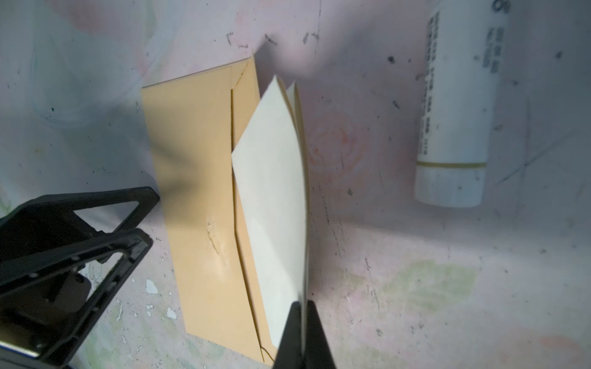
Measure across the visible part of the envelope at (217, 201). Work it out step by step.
True size ≈ 22.2 cm
Edge pixels: (197, 73), (241, 353)
Size in pixels = √((241 - 197)² + (353 - 73)²) = 283 px
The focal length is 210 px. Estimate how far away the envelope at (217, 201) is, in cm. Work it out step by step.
Distance from the camera = focal length · true size / size in pixels = 210 · 22.2 / 283 = 16.5 cm
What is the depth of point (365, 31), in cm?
10.5
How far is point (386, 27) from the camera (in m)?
0.101
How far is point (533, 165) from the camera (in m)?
0.090
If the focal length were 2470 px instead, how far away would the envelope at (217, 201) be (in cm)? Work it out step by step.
Distance from the camera = focal length · true size / size in pixels = 2470 · 22.2 / 283 = 193.8 cm
